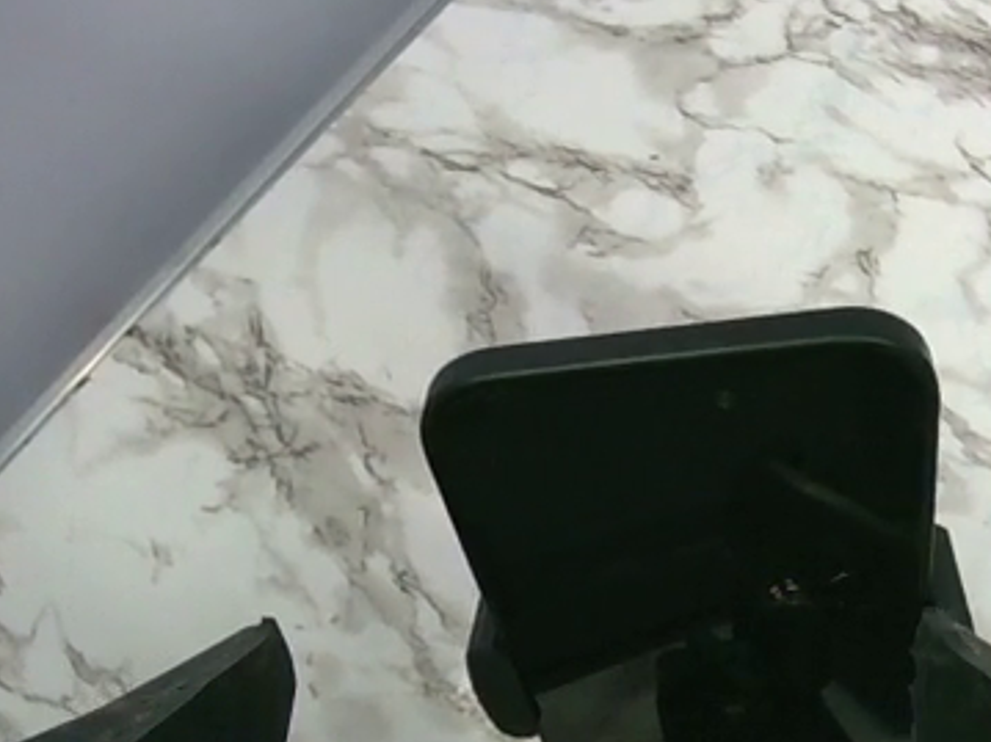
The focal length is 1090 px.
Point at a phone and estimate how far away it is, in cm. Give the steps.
Pixel: (691, 558)
Edge pixels: (470, 644), (930, 592)
Apparent size = sqrt((930 - 470)^2 + (644 - 592)^2) = 463 px
True size: about 7.7 cm
Depth = focal length * true size / apparent size = 1090 * 7.7 / 463 = 18.1 cm
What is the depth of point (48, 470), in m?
0.454
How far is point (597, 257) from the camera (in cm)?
47.1
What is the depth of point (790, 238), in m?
0.467
